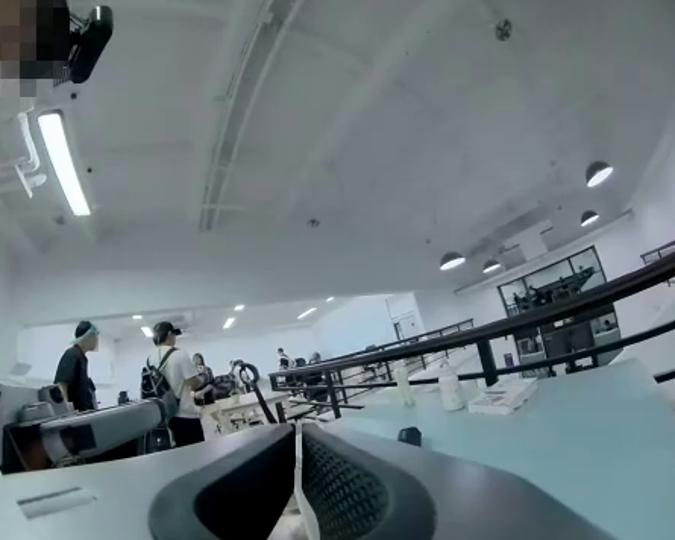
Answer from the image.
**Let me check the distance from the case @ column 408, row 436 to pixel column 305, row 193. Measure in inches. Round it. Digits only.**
142

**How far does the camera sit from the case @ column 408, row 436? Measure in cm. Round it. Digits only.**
56

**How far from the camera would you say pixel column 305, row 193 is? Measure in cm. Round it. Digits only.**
366

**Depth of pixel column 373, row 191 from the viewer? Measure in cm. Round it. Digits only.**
411

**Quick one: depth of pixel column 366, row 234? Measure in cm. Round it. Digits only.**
526

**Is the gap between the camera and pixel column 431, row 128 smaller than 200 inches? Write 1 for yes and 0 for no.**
1

